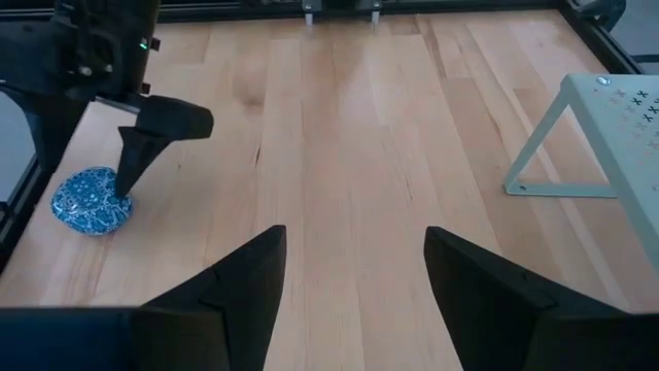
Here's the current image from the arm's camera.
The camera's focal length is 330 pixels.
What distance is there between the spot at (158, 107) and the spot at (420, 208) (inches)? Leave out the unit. 10.2
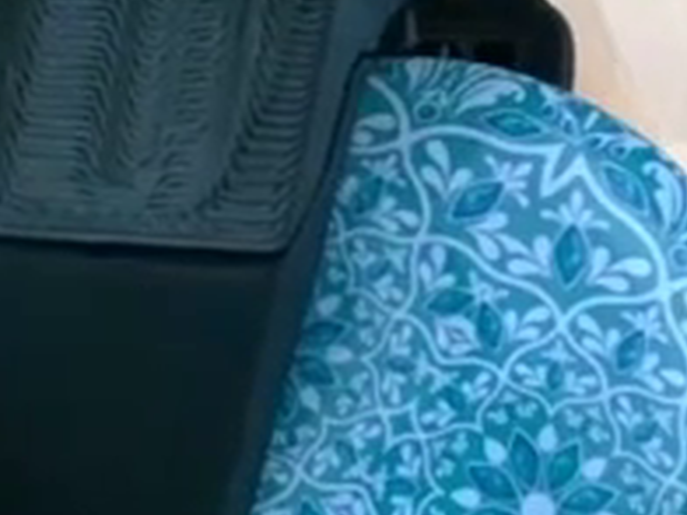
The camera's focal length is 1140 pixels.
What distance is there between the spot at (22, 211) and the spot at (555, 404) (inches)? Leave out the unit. 1.6
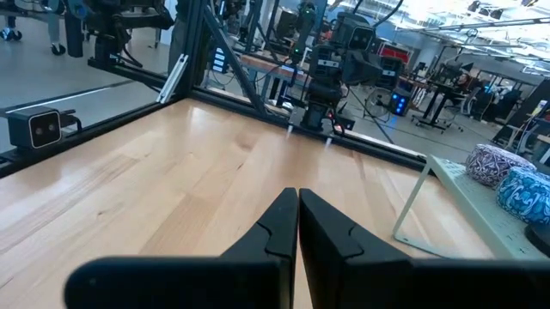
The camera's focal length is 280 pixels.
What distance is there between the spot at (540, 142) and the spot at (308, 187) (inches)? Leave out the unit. 178.3
